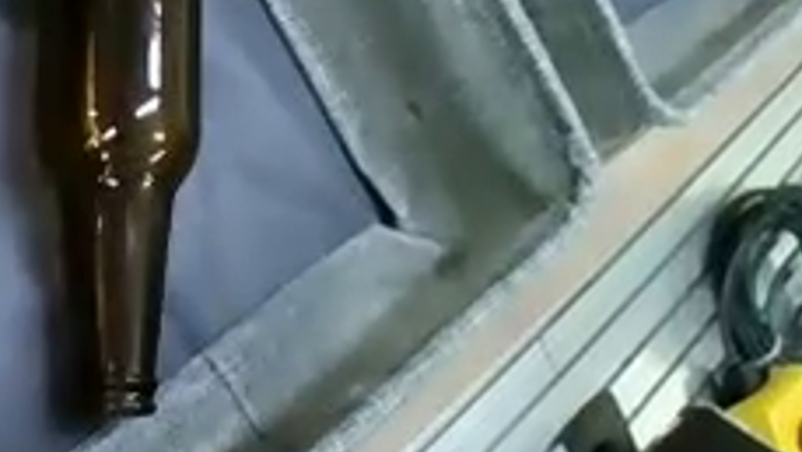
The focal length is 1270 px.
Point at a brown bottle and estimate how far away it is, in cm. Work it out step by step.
Pixel: (120, 40)
Edge pixels: (41, 116), (199, 121)
Apparent size = sqrt((199 - 41)^2 + (121 - 116)^2) = 158 px
True size: about 5.2 cm
Distance = focal length * true size / apparent size = 1270 * 5.2 / 158 = 41.8 cm
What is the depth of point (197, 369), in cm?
43.6
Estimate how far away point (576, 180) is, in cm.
46.7
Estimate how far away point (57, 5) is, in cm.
41.3
